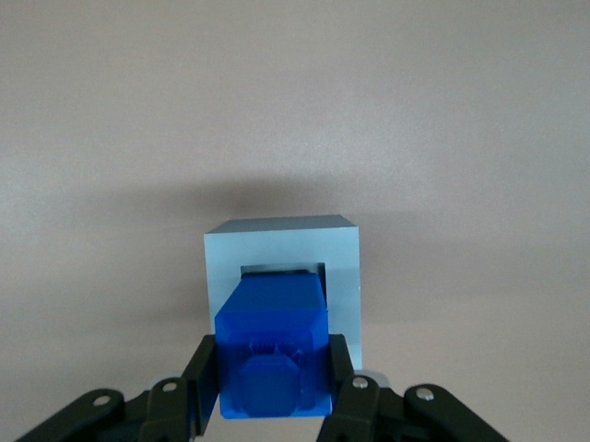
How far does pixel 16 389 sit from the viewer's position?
0.967 ft

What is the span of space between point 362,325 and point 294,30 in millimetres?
241

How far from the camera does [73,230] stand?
28.3 centimetres

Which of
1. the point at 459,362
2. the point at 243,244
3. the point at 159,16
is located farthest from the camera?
the point at 459,362

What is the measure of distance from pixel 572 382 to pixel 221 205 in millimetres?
333

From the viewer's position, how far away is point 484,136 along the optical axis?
0.922 ft

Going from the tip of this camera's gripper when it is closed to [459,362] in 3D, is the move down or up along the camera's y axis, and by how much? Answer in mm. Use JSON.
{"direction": "down", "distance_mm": 66}

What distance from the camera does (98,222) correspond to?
28.3 centimetres

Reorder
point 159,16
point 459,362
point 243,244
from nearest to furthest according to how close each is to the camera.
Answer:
point 243,244
point 159,16
point 459,362

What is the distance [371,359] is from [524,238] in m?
0.161

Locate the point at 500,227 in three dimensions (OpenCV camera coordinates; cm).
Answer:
(16.4, 0.5, 28.8)

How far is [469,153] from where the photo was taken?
28.2cm

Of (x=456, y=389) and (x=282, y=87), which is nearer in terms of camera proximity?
(x=282, y=87)

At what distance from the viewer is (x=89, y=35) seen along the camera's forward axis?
269 mm

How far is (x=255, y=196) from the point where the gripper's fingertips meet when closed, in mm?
149

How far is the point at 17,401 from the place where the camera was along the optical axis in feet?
0.970

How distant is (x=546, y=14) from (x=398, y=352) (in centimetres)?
29.3

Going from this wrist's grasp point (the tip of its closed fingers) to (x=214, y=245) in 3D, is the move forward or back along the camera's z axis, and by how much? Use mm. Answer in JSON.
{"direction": "forward", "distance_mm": 55}

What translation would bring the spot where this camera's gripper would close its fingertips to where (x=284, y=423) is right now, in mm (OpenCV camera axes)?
(-3, 119, 146)

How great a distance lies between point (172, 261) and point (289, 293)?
0.151 metres

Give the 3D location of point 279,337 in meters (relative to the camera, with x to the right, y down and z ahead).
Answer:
(-0.008, 0.046, 0.141)

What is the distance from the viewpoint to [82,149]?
27.7 centimetres

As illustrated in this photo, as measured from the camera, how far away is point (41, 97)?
0.894 ft

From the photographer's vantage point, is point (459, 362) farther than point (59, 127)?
Yes

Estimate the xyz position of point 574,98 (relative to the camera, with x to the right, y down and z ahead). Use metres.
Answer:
(0.219, -0.098, 0.279)

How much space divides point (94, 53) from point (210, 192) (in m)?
0.138
